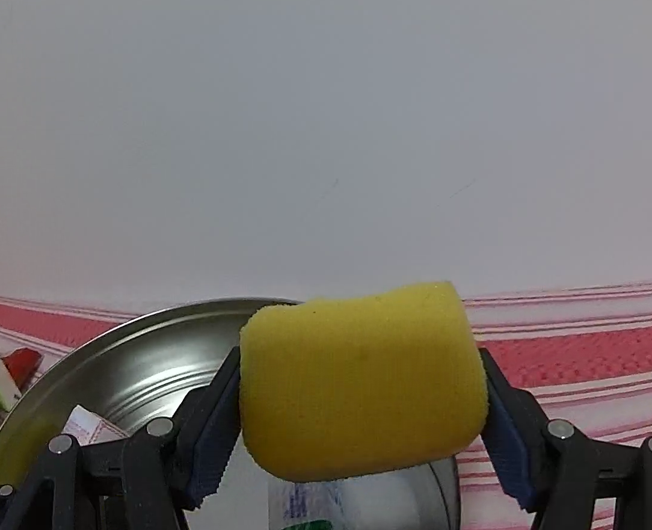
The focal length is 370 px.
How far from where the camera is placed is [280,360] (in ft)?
0.310

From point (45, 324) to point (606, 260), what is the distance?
25.76 inches

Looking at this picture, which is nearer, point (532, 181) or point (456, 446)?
point (456, 446)

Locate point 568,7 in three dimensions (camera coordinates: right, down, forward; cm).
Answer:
(18.1, -19.7, 18.4)

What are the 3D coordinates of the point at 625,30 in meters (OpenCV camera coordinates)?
(0.235, -0.188, 0.175)

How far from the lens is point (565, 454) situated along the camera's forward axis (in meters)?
0.060

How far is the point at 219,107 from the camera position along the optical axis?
297mm

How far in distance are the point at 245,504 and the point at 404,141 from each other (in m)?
0.277

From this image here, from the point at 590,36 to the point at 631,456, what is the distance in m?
0.293

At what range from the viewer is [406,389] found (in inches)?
3.47

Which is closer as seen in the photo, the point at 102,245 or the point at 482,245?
the point at 482,245

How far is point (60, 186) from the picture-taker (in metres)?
0.382

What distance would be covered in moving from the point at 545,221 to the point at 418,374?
26.4cm

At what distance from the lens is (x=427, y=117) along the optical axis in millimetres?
264

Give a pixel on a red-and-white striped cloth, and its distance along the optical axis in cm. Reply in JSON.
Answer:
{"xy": [625, 366], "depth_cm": 19.8}

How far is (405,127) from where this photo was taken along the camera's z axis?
27.3 centimetres

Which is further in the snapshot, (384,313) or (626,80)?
(626,80)

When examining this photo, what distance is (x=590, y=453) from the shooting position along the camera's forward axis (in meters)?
0.057

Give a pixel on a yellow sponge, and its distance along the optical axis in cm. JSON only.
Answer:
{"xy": [360, 384], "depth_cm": 9.0}
